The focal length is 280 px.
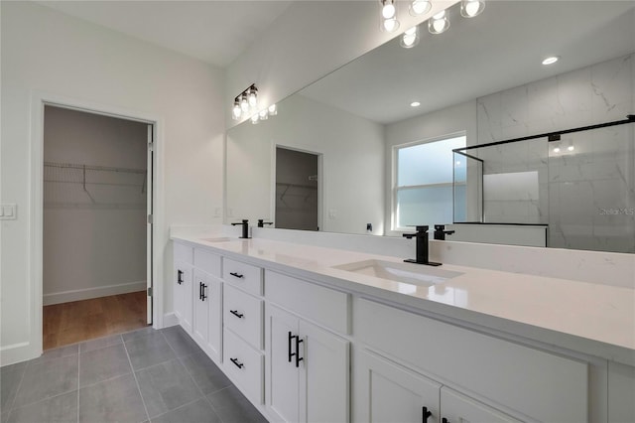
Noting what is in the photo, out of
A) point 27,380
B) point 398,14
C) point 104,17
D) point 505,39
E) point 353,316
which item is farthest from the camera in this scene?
point 104,17

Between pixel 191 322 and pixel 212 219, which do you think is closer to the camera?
pixel 191 322

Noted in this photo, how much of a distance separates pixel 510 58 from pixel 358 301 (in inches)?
43.0

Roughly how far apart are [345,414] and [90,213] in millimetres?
3900

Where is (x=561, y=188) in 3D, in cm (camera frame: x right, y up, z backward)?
(85, 8, -96)

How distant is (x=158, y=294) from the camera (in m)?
2.57

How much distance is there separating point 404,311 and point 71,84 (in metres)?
2.91

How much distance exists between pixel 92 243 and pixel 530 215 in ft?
14.2

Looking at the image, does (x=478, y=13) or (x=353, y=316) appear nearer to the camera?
(x=353, y=316)

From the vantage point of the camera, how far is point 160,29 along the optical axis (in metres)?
2.35

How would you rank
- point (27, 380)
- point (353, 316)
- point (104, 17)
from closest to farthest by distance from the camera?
point (353, 316)
point (27, 380)
point (104, 17)

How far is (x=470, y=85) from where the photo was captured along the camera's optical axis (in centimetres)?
119

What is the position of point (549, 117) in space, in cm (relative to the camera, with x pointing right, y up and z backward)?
(82, 33, -98)

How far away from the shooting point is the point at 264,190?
2.40 metres

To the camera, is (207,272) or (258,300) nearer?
(258,300)

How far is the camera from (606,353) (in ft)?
1.55

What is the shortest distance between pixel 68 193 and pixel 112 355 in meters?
2.30

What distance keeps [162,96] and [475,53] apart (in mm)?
2599

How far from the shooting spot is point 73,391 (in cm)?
164

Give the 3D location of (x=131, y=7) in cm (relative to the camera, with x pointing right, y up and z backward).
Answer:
(-142, 155, -210)

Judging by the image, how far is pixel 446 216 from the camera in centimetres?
127

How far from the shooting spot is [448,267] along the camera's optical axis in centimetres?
114

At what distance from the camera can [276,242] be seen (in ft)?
6.89
